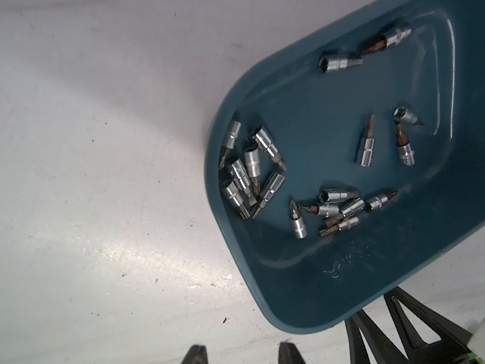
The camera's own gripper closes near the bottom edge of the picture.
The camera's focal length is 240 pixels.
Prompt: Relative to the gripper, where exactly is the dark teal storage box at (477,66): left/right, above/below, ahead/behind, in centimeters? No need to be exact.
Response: Right by 20 cm; up by 10 cm; forward by 16 cm.

